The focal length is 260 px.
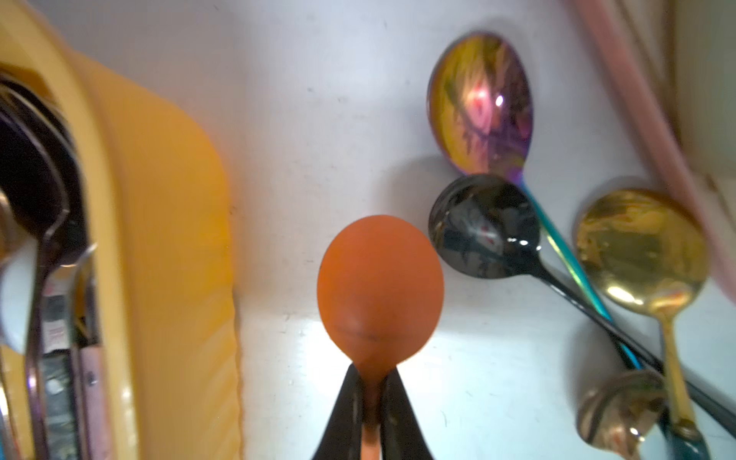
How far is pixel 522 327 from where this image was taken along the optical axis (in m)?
0.12

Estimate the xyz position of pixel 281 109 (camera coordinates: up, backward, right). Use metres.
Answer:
(0.047, -0.110, -0.036)

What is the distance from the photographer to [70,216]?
0.340 ft

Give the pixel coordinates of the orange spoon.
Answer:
[380,286]

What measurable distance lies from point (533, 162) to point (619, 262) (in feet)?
0.16

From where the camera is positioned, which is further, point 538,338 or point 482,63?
point 538,338

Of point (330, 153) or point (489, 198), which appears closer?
point (489, 198)

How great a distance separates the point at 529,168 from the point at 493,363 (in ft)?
0.27

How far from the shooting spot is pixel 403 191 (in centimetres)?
11.2

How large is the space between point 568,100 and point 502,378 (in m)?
0.12

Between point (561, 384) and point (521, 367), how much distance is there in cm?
2.0

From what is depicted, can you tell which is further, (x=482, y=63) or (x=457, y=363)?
(x=457, y=363)

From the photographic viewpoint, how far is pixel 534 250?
9.7cm

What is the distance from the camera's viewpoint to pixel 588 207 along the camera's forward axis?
10.9cm

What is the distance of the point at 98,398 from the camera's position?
10.6 cm

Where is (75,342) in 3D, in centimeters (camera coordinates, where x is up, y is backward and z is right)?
(-4.4, -10.6, -12.0)

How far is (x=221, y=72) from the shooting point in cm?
10.9

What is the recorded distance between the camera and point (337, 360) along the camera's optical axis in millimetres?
125
